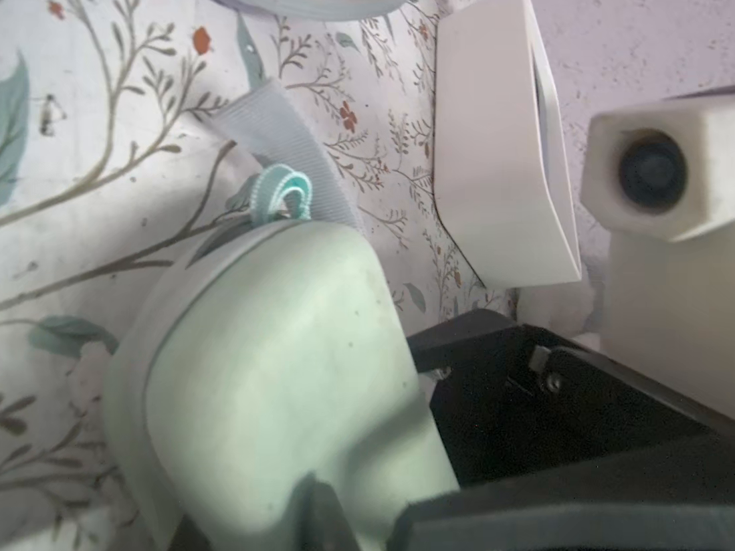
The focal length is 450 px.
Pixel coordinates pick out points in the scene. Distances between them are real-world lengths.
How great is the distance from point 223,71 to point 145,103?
0.031 metres

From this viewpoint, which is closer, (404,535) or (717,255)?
(404,535)

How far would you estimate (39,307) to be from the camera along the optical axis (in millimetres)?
69

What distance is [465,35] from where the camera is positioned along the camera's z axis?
33.0 centimetres

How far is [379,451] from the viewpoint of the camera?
0.352 feet

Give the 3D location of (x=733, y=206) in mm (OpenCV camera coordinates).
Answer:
(80, -15, 121)

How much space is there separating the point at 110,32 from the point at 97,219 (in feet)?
0.132

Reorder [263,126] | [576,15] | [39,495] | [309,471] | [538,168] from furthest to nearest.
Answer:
[576,15], [538,168], [263,126], [309,471], [39,495]

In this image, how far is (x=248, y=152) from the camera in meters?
0.124

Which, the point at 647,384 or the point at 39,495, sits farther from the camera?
the point at 647,384

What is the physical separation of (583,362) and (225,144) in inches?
4.67

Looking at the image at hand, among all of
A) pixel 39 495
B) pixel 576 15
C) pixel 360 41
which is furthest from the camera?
pixel 576 15

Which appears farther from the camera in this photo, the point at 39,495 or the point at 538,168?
the point at 538,168

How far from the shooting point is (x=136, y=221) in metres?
0.088

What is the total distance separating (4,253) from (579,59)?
2.111 feet

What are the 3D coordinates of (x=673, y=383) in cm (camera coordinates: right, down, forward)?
(8.1, 2.7, 14.7)

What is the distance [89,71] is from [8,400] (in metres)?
0.062

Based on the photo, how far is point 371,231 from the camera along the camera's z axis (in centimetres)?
20.6

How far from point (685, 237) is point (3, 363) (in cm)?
14.5

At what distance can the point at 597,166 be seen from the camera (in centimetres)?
13.1

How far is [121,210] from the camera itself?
0.085 metres

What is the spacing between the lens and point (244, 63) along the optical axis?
4.94 inches

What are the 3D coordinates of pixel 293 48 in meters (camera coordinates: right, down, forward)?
(-0.027, -0.075, 0.153)
